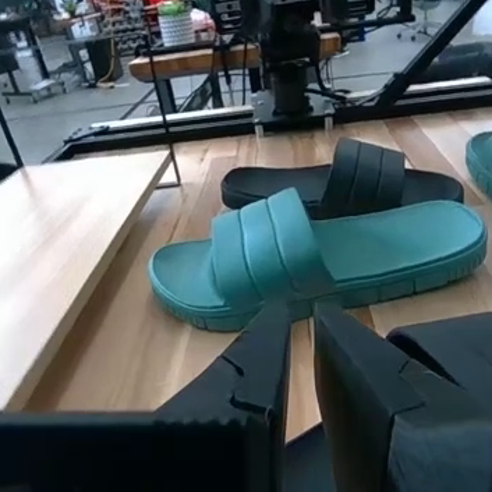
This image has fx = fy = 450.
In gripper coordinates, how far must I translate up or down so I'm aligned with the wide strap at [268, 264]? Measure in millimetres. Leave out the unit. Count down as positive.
62

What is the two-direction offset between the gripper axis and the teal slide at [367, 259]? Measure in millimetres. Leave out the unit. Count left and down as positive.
[-63, 67]

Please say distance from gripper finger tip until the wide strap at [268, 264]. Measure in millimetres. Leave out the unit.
199

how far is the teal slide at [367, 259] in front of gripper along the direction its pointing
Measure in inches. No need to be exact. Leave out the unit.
8

